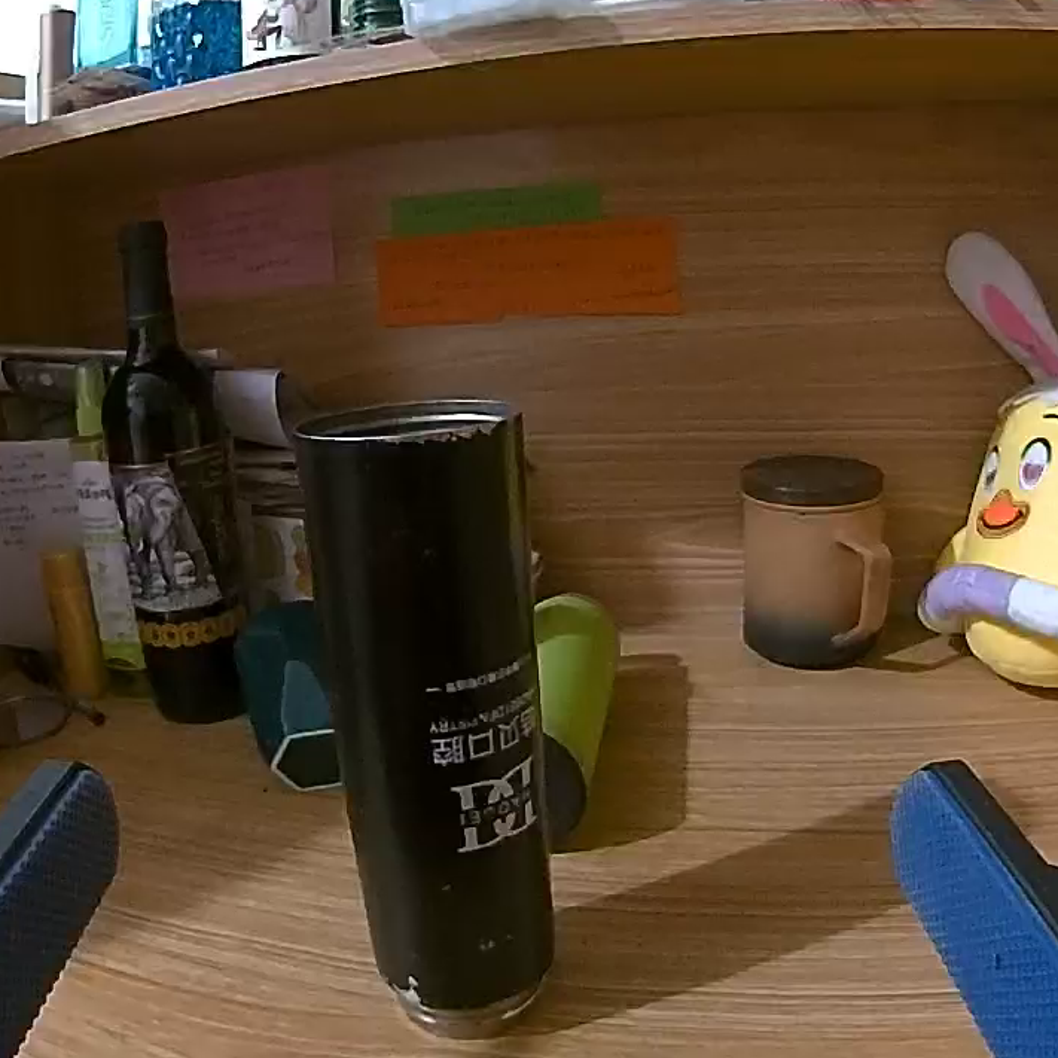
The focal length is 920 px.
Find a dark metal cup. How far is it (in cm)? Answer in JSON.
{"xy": [415, 502], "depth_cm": 22.9}
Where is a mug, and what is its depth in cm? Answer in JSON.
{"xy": [813, 515], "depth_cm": 50.3}
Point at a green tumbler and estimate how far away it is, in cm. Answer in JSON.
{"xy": [573, 630], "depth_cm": 48.2}
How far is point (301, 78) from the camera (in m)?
0.38
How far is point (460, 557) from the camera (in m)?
0.23
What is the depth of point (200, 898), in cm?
36.0
